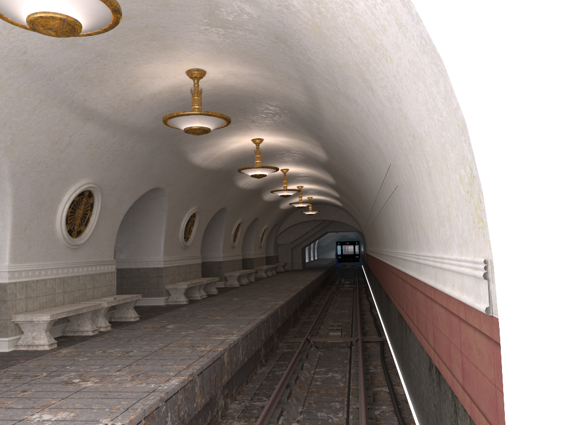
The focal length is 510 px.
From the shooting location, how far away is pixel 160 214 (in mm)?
13088

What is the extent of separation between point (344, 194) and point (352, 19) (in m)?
15.7

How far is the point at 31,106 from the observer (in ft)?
21.8

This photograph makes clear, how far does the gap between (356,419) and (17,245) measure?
5447mm

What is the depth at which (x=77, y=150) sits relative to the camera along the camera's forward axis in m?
8.19

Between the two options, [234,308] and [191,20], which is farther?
[234,308]

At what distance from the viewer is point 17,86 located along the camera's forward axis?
20.3 ft

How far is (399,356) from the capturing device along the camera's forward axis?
953cm

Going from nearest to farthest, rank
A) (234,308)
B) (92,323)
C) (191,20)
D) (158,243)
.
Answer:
(191,20) < (92,323) < (234,308) < (158,243)

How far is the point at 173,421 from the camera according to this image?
4.99m

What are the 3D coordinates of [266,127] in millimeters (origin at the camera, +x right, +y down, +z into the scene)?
(-379, -1854, 11200)

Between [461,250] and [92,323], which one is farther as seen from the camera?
[92,323]

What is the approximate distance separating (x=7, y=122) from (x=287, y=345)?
8267 millimetres

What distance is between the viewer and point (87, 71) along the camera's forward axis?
6764 millimetres

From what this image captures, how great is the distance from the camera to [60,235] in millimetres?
8586

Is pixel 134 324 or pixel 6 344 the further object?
pixel 134 324

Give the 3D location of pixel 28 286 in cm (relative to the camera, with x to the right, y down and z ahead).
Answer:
(-390, 113, 780)

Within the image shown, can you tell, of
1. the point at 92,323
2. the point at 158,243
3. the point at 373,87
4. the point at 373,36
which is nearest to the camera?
the point at 373,36

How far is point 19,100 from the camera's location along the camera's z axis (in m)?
6.39

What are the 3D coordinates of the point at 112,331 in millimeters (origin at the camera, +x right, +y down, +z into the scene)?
(-2972, 2062, 8851)

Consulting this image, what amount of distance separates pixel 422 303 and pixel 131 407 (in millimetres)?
2852

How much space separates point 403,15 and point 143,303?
1193 centimetres

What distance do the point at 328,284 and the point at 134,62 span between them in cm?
2778
